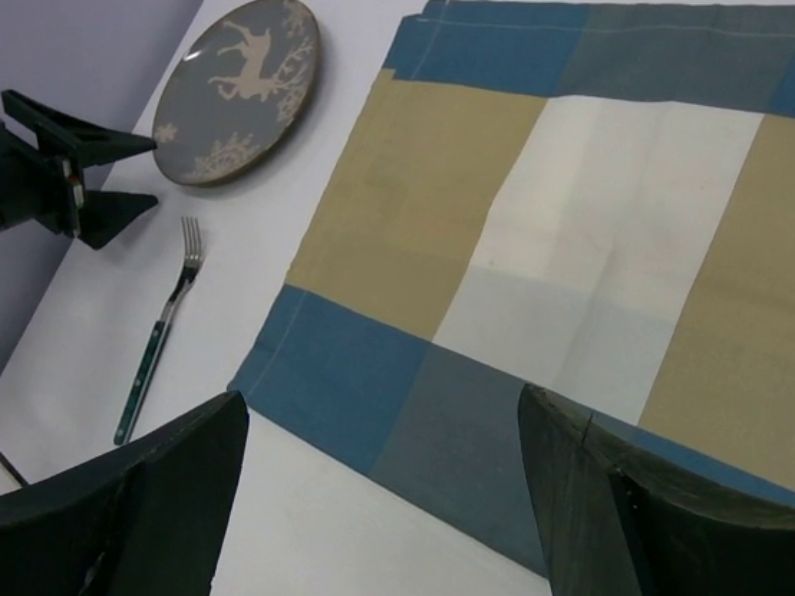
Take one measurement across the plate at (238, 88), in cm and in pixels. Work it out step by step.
Actual size ≈ 21.3 cm
Edge pixels: (164, 175), (308, 10)
Size in pixels = √((308 - 164)² + (175 - 10)²) = 219 px
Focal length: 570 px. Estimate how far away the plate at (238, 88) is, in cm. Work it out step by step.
Depth = focal length · actual size / size in pixels = 570 · 21.3 / 219 = 55.4 cm
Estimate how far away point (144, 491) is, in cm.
9.0
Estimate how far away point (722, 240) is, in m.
0.314
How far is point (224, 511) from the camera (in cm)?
13.0
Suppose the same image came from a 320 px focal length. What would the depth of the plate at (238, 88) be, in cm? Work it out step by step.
Depth = focal length · actual size / size in pixels = 320 · 21.3 / 219 = 31.1 cm
